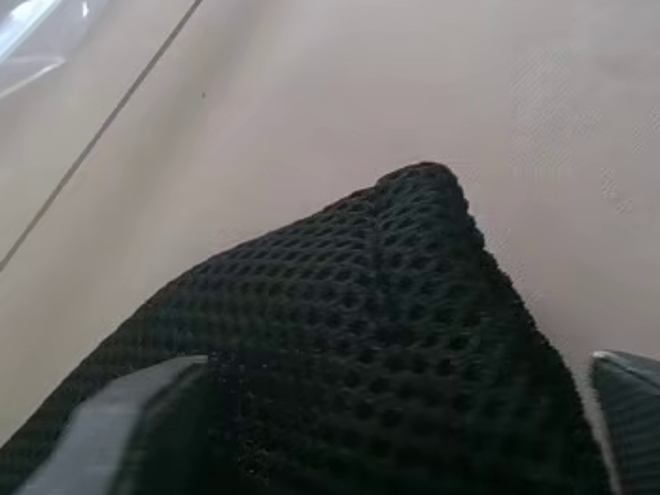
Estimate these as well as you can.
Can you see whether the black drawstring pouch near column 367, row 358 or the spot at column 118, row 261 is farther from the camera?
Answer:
the spot at column 118, row 261
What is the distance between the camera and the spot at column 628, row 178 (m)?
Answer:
~0.119 m
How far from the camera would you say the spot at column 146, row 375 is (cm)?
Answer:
~9.3 cm
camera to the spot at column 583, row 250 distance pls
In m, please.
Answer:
~0.118 m
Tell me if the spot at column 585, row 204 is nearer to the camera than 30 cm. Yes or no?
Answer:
yes
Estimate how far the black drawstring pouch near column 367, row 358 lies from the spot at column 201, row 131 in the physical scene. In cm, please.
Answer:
~9.4 cm
